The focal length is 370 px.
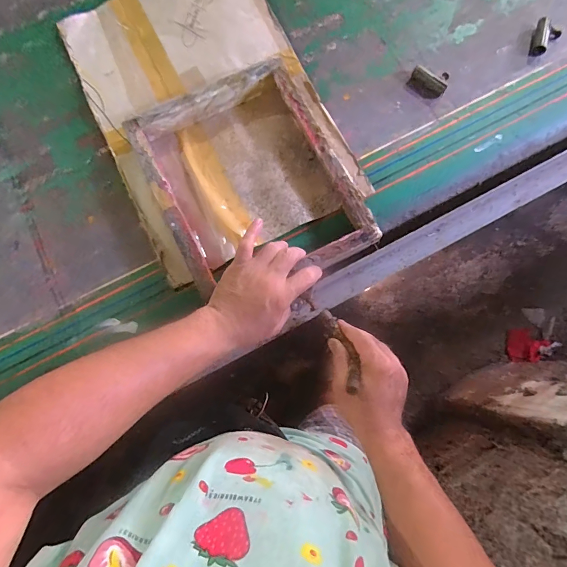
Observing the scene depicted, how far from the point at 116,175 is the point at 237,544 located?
0.537 m

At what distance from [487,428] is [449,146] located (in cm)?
77.1

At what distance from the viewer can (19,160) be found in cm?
60.7

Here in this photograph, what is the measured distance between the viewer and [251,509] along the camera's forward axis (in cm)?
31.5

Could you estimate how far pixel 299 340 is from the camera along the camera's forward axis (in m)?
1.438

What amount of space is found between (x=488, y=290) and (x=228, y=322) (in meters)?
1.374

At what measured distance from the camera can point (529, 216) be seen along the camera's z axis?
155.7 centimetres

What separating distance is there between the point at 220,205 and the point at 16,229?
0.328 metres

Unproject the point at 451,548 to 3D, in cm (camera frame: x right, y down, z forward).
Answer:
(15.5, 24.3, 33.6)

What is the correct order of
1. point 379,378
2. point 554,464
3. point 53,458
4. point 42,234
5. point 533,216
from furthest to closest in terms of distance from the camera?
1. point 533,216
2. point 554,464
3. point 42,234
4. point 379,378
5. point 53,458

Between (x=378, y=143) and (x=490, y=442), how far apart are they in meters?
0.815

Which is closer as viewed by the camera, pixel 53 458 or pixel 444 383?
pixel 53 458

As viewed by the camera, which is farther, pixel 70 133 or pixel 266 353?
pixel 266 353

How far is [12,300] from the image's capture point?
0.548 meters

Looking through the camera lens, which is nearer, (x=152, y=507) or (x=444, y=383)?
(x=152, y=507)

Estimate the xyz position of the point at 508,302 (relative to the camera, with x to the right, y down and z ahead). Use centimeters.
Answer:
(89.7, 7.5, 146.1)

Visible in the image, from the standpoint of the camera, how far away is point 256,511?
31.4 cm

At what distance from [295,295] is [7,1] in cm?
79.3

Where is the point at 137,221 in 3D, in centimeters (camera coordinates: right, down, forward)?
(-22.5, -9.5, 56.3)

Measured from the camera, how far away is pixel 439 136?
1.974 ft

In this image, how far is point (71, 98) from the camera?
0.632 m

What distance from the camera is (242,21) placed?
2.096 feet

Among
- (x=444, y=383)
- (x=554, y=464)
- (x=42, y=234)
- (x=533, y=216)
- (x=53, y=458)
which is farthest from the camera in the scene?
(x=533, y=216)
